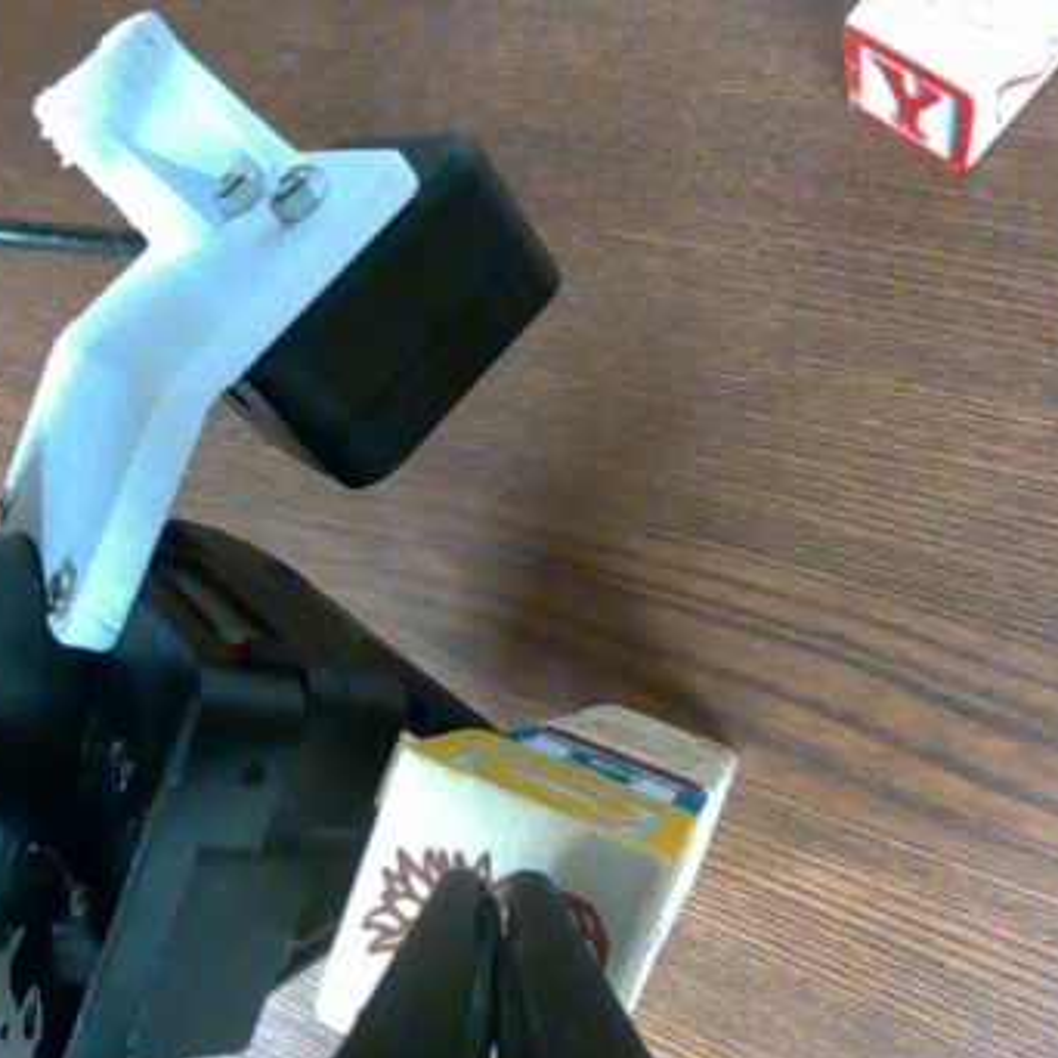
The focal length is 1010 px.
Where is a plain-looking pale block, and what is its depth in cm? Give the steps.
Location: (954, 60)
Opposite edges: (849, 85), (1044, 85)
Span in the image = 1044 − 849 = 195 px
True span ≈ 3.7 cm
Distance = focal length × true span / span in the image = 1010 × 3.7 / 195 = 19.2 cm
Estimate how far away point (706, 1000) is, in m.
0.207
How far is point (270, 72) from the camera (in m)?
0.277
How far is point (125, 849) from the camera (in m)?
0.105
